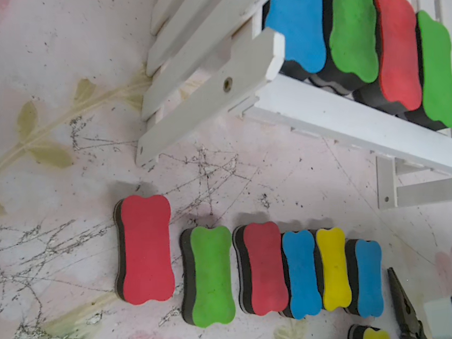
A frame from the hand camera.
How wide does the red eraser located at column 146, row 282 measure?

1.4 inches.

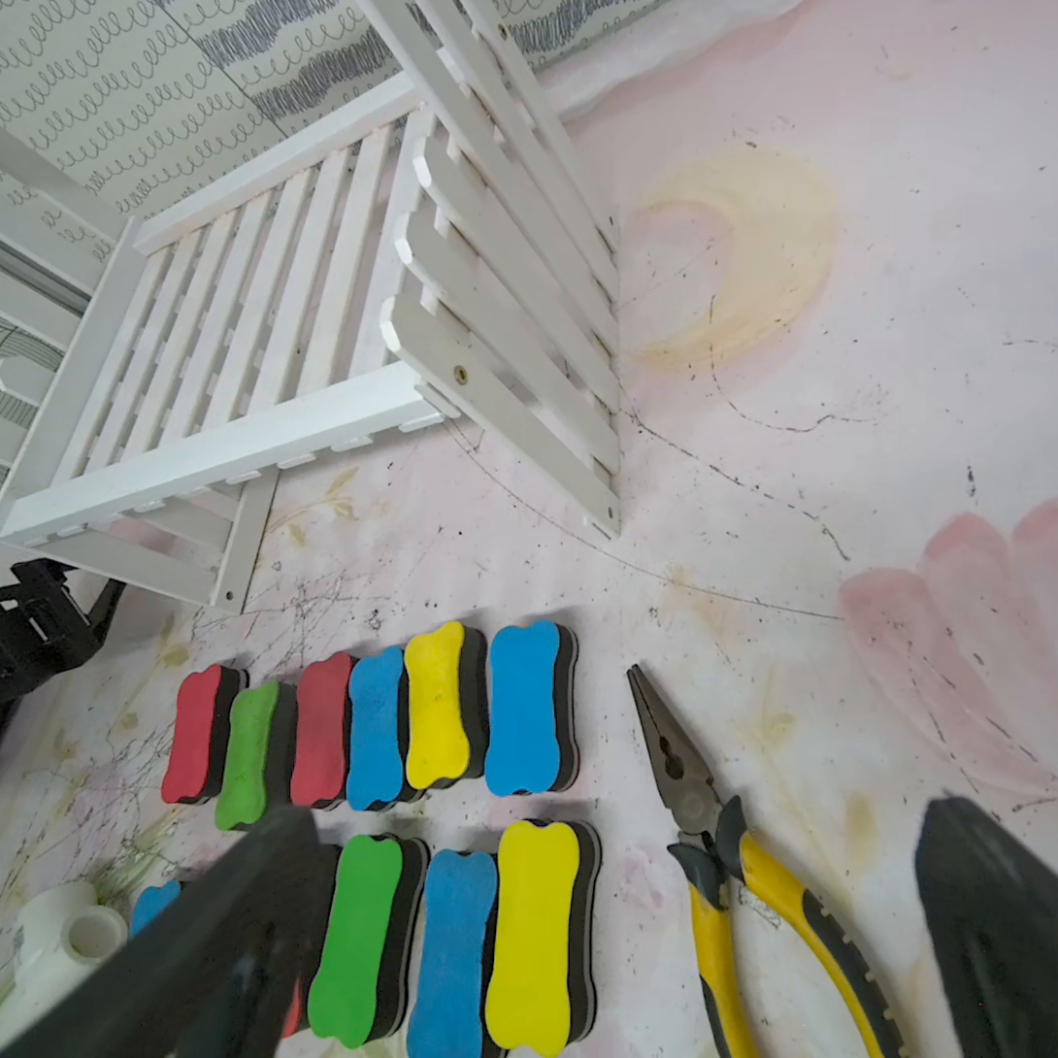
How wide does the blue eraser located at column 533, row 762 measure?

1.6 inches.

